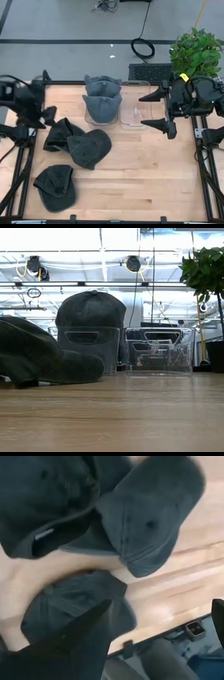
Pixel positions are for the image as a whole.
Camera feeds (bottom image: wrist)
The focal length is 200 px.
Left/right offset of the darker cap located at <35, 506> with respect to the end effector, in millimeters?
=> 150 left
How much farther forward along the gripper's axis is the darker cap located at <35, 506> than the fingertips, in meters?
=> 0.176
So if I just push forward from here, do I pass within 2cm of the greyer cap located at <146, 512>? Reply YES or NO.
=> NO
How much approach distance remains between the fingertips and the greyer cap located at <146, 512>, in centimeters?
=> 19.4
